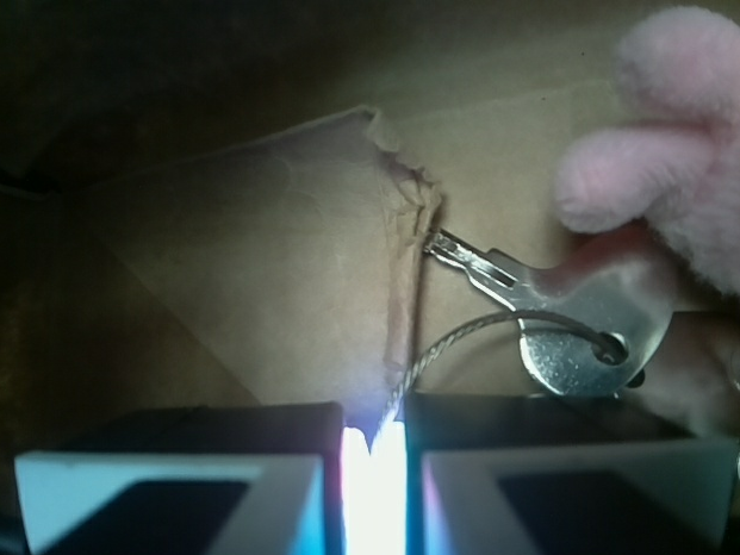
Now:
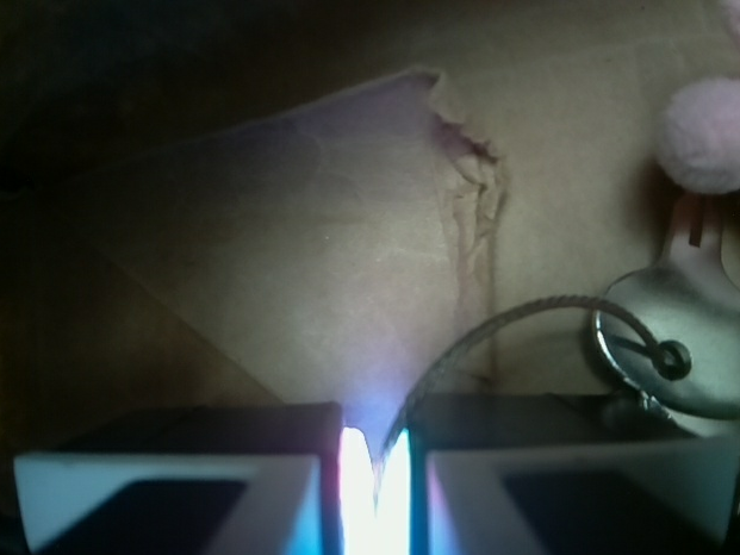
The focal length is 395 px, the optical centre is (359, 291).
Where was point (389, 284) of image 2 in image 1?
[337, 287]
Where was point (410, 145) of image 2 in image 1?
[366, 172]
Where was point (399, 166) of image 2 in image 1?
[356, 188]
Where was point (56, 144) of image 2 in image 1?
[81, 157]
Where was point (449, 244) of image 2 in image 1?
[391, 256]
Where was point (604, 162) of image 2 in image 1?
[533, 191]
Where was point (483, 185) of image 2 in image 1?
[421, 206]
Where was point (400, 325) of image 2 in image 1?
[344, 323]
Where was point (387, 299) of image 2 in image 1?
[335, 300]
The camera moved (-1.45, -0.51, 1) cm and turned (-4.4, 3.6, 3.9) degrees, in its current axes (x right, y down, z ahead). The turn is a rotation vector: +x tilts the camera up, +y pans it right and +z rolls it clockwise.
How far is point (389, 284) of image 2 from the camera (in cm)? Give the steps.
Same point in image 1: (337, 287)
Lens distortion: small
Corrected for the turn = (337, 287) rotated by (4.4, -3.6, -3.9) degrees = (311, 259)
Parallax in x = 311 - 389 = -78 px
Pixels from centre = 311 - 359 = -48 px
Depth = (focal length * move right - pixels from centre * move ahead) / parallax = (395 * (-1.45) - (-48) * 1) / (-78) = (-572.75 - (-48)) / (-78) = -524.75 / (-78) = 6.7 cm
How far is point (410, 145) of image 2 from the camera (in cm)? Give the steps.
Same point in image 1: (366, 172)
Lens distortion: small
Corrected for the turn = (366, 172) rotated by (4.4, -3.6, -3.9) degrees = (332, 139)
Parallax in x = 332 - 410 = -78 px
Pixels from centre = 332 - 359 = -27 px
Depth = (focal length * move right - pixels from centre * move ahead) / parallax = (395 * (-1.45) - (-27) * 1) / (-78) = (-572.75 - (-27)) / (-78) = -545.75 / (-78) = 7.0 cm
